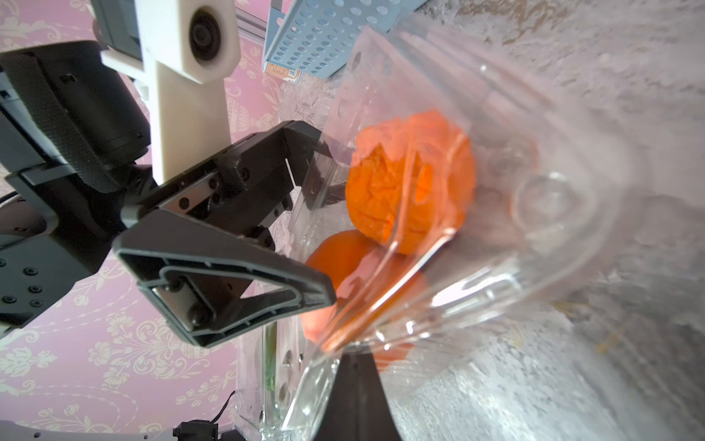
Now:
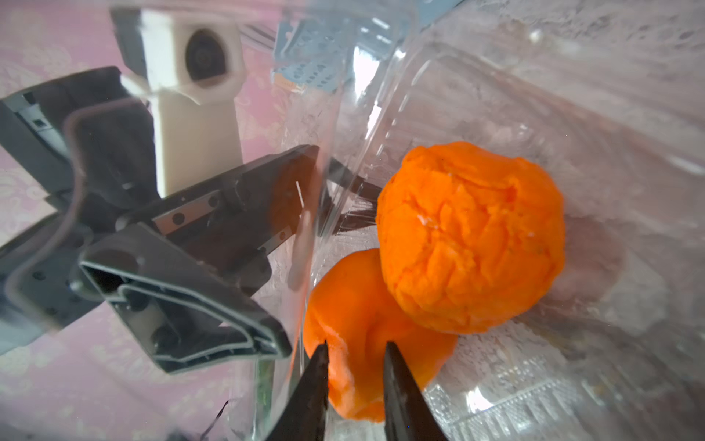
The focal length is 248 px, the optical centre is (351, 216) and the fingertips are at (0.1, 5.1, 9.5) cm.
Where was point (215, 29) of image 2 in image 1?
[216, 7]
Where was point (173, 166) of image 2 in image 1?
[171, 150]
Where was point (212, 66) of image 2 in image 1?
[210, 45]
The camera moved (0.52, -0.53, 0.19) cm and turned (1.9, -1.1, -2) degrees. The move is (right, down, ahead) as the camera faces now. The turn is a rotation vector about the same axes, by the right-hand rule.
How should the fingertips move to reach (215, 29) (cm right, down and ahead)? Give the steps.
Match in image 1: (216, 7)
Lens distortion: small, but non-square pixels can throw off triangulation
Depth ≈ 10.7 cm
Right of the camera ≈ -5.9 cm
Down from the camera ≈ -7.6 cm
From the fingertips = (right, down, depth) - fingertips = (-5.9, -7.6, 10.7) - (0.1, 5.1, 9.5) = (-6.0, -12.7, 1.2) cm
Between the fingers? no
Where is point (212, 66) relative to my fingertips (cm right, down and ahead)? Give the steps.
Match in image 1: (210, 45)
Lens distortion: small, but non-square pixels can throw off triangulation
Depth ≈ 11.2 cm
Right of the camera ≈ -6.3 cm
Down from the camera ≈ -6.3 cm
From the fingertips = (right, down, depth) - fingertips = (-6.3, -6.3, 11.2) - (0.1, 5.1, 9.5) = (-6.4, -11.4, 1.7) cm
Between the fingers? no
